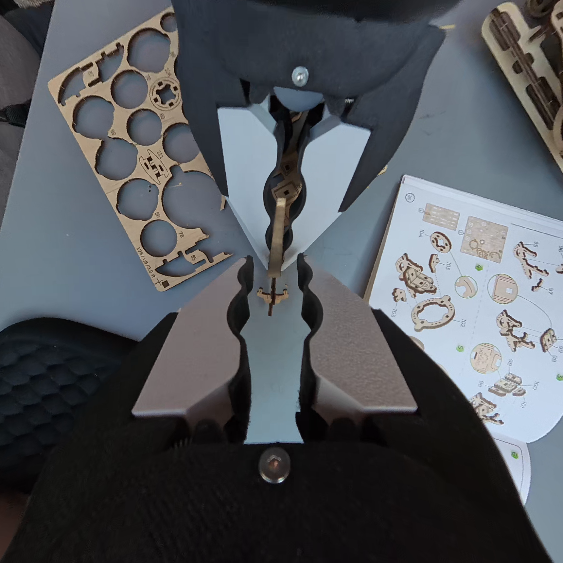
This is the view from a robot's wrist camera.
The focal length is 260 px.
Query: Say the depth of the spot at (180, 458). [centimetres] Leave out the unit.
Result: 5.1
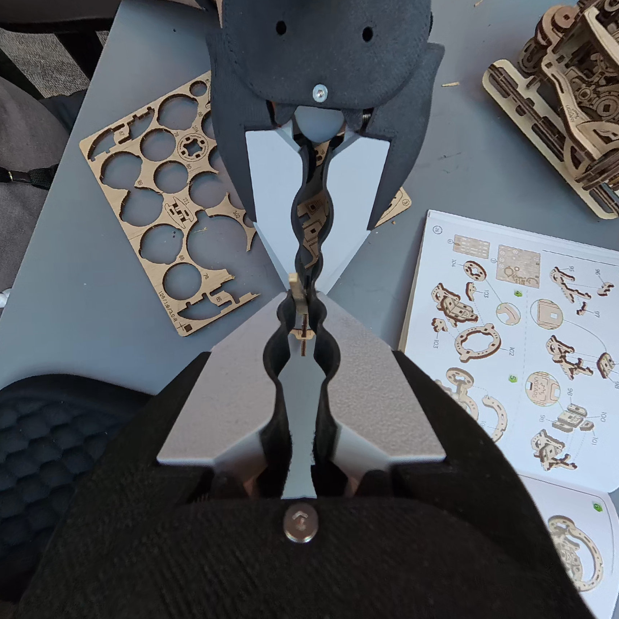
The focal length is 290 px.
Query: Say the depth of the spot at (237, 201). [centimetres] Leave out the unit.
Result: 21.2
